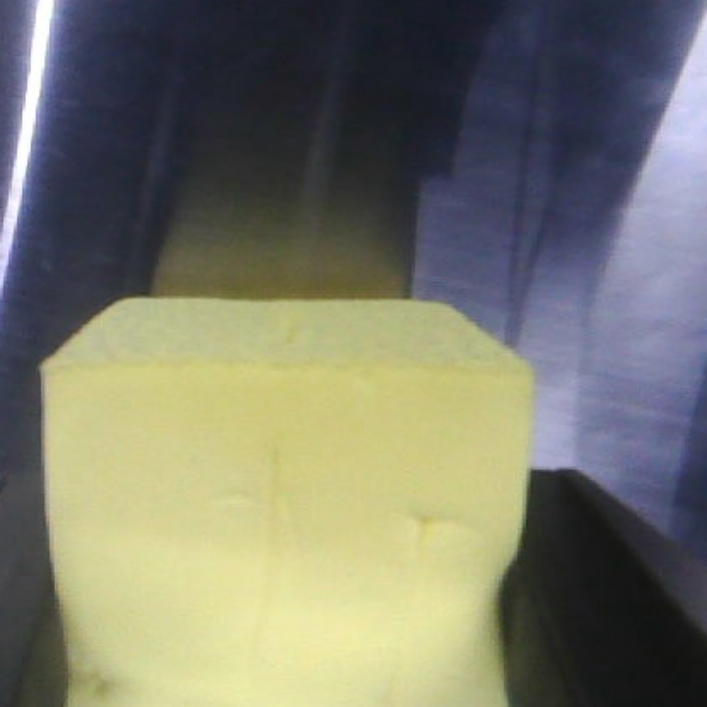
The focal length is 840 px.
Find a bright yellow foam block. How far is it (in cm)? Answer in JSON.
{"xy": [287, 479], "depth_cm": 8.6}
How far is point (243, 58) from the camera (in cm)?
13.9
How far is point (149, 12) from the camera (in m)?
0.14
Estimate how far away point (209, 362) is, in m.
0.09
